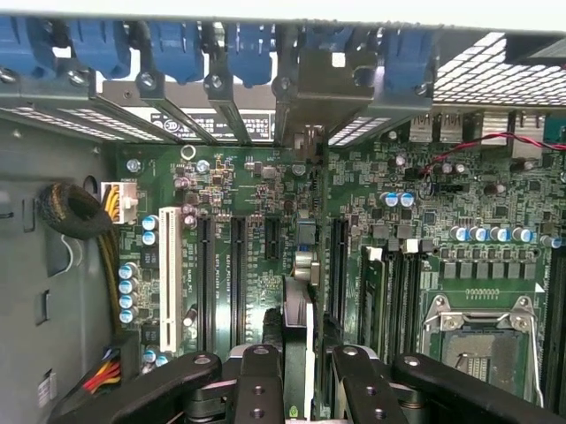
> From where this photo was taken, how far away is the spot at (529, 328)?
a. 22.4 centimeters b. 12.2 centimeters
a
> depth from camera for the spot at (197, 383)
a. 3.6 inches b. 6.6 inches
a
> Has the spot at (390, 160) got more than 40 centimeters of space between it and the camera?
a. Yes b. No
b
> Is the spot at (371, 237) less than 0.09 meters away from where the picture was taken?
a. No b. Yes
a
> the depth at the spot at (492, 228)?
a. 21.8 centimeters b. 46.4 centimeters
a
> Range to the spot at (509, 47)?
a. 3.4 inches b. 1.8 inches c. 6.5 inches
a
